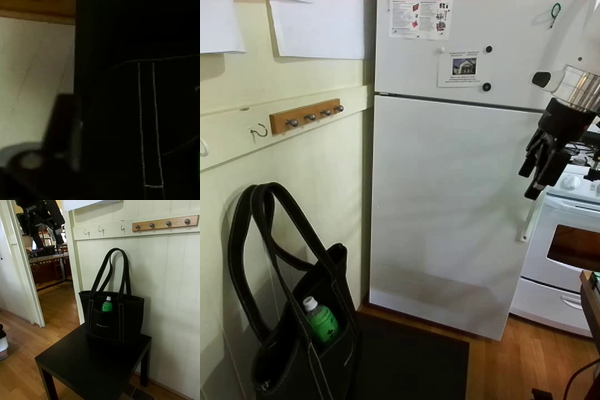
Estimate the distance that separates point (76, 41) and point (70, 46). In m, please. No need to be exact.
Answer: 0.5
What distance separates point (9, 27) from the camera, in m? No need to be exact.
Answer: 1.4
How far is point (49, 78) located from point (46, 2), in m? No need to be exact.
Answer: 0.3
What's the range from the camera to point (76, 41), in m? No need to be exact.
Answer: 0.9
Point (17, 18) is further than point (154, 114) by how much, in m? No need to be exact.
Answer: 0.7
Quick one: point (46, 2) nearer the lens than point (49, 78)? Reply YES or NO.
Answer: NO.
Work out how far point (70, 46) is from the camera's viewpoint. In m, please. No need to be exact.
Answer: 1.3
